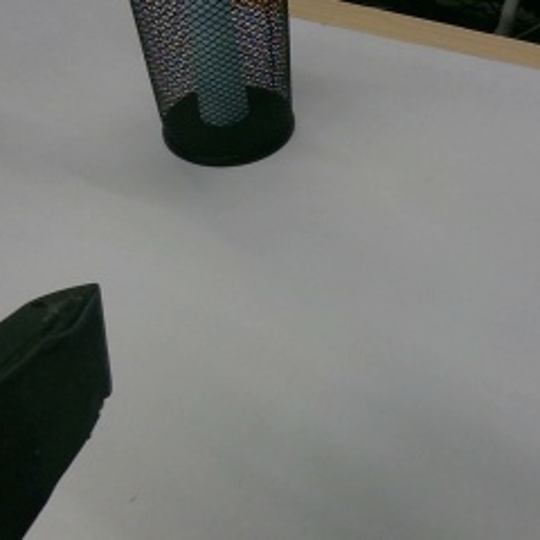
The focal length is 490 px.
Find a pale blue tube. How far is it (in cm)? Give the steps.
Position in the image: (217, 59)
Edge pixels: (194, 65), (240, 57)
Apparent span = sqrt((240 - 194)**2 + (65 - 57)**2) = 47 px
Physical span ~ 2.3 cm
Distance from the camera = focal length * physical span / apparent span = 490 * 2.3 / 47 = 24.0 cm
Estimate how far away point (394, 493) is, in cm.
17.0
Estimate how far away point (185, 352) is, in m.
0.207
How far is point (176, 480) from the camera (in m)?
0.174
